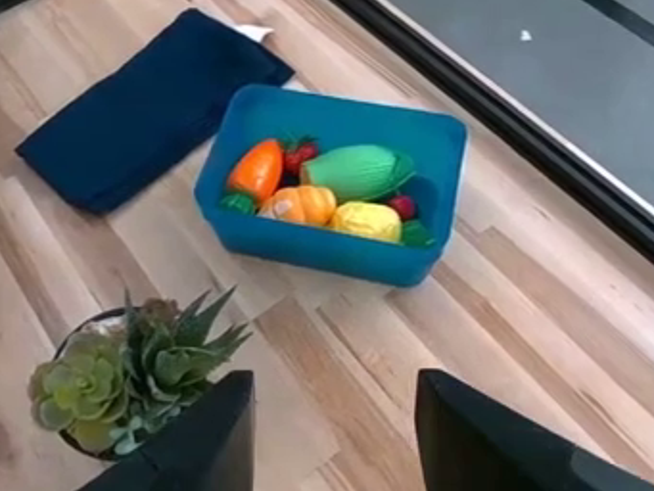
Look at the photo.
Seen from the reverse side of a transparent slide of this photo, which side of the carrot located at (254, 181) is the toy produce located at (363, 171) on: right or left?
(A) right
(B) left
(B) left
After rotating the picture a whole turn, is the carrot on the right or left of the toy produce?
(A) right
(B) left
(B) left
